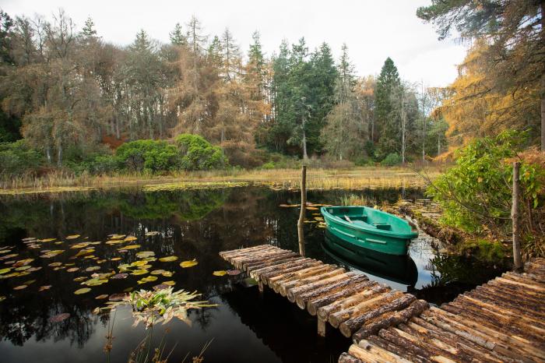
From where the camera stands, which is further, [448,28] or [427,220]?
[448,28]

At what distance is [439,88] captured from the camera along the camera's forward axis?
62.3 feet

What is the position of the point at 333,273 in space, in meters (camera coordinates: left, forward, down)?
(-0.92, 4.41, 1.38)

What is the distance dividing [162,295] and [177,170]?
21991 millimetres

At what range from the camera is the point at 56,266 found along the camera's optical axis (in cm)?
581

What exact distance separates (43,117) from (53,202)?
38.6 feet

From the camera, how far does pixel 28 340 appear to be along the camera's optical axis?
3.61m

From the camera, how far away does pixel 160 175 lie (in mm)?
24359

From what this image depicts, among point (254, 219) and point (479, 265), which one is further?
point (254, 219)

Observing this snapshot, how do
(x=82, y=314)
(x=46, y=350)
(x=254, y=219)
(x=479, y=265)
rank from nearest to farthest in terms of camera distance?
(x=46, y=350) < (x=82, y=314) < (x=479, y=265) < (x=254, y=219)

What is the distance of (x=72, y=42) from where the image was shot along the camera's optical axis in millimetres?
25969

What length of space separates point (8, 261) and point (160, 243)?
3.00m

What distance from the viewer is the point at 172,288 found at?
4.66 meters

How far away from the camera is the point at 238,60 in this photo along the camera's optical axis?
33.6m

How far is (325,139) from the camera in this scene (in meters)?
34.7

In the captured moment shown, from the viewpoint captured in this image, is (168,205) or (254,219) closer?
(254,219)

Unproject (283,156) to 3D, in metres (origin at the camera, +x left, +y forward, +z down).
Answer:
(-1.29, 35.72, -3.10)

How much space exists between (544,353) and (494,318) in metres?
0.61

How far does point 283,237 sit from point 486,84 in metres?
11.9

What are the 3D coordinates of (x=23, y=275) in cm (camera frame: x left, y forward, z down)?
(459, 539, 173)

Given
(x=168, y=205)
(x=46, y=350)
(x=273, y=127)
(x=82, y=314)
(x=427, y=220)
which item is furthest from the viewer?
(x=273, y=127)

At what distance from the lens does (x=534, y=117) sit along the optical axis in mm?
11531

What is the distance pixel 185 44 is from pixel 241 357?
109ft
